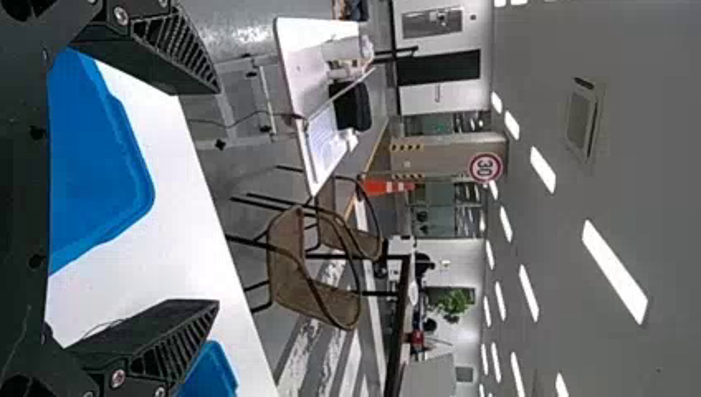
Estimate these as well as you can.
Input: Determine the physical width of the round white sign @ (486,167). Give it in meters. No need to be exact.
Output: About 0.47m across.
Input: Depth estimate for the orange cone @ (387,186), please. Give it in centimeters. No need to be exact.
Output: Approximately 516cm.
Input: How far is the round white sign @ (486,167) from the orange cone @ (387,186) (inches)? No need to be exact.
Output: 55in or so.
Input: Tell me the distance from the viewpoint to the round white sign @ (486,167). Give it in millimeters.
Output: 4984mm from the camera.
